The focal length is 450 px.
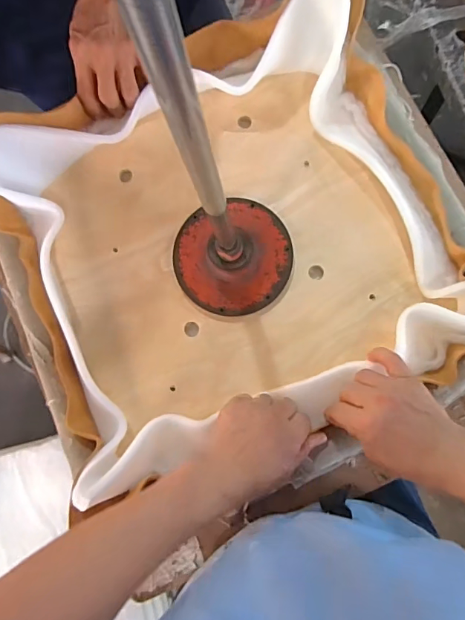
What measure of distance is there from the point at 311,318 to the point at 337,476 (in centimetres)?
20.3

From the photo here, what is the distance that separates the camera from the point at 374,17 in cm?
100.6

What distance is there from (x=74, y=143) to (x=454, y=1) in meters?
0.886

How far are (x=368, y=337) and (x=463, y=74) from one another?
0.706 meters

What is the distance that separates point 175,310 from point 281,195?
0.198 meters

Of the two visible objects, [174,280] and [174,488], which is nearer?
[174,488]

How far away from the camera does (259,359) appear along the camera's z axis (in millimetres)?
548

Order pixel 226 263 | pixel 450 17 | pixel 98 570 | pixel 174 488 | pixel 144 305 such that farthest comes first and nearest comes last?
pixel 450 17, pixel 144 305, pixel 226 263, pixel 174 488, pixel 98 570

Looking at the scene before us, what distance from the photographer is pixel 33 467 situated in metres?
1.242

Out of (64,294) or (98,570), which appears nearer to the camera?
(98,570)

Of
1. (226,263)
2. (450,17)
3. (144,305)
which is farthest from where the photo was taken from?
(450,17)

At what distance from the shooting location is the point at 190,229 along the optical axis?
1.852 feet

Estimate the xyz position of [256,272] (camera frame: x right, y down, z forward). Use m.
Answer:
(0.031, -0.046, 0.555)

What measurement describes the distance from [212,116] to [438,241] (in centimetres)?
32.8

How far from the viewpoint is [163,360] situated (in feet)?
1.870

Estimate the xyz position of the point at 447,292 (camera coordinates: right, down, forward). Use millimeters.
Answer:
(253, -21, 522)

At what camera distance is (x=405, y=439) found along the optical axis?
1.369 feet

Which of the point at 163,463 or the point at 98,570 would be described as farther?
the point at 163,463

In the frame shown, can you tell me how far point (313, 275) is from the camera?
56.0cm

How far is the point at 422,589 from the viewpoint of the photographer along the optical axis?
27.2cm

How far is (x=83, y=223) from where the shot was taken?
60.2 cm

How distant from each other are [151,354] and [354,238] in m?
0.292

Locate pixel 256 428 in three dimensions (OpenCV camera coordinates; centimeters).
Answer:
(2.6, 12.0, 46.4)
